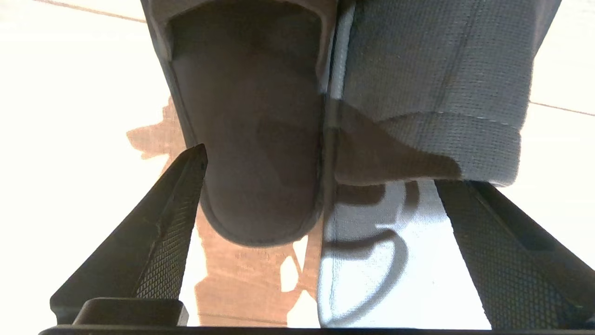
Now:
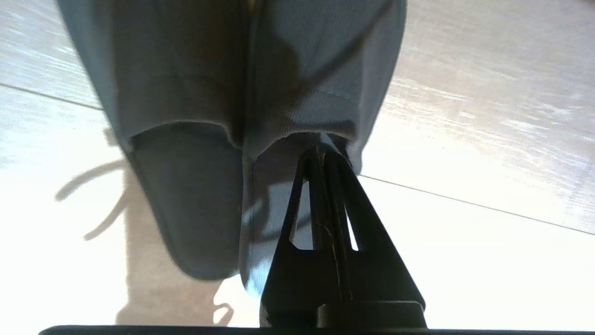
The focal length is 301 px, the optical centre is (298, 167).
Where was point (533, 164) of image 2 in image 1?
out of view
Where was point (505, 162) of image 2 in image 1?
out of view
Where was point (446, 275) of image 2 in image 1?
out of view
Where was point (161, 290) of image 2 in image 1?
[249, 257]
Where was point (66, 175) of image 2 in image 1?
[128, 119]
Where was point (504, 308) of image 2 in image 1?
out of view
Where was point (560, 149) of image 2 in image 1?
out of view
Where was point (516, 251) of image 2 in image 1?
out of view
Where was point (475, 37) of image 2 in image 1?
out of view
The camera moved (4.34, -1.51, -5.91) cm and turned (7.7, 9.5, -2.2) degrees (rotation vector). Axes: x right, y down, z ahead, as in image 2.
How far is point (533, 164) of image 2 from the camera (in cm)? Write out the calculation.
Same point in image 1: out of view, so can't triangulate
Depth ≈ 28.4 cm
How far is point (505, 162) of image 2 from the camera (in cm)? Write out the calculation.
Same point in image 1: out of view, so can't triangulate
Depth ≈ 27.7 cm
